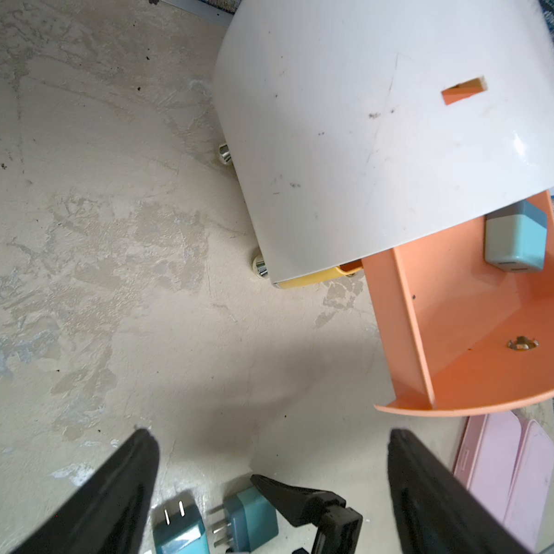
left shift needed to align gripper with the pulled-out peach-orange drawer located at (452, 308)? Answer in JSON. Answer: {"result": false}
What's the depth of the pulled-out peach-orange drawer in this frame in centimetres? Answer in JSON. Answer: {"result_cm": 22.4}
